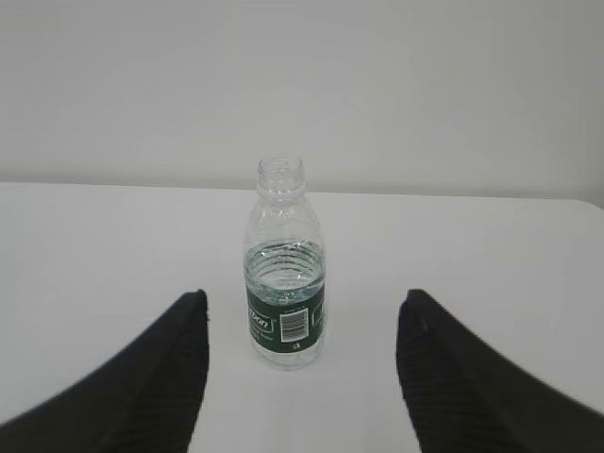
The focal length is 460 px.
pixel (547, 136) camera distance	54.8 cm
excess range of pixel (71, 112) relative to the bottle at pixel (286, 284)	25.2 cm
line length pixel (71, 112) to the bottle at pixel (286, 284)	41.1 cm
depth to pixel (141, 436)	7.4 cm
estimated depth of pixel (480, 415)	7.5 cm
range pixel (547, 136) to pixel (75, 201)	57.7 cm
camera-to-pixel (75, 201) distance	58.2 cm
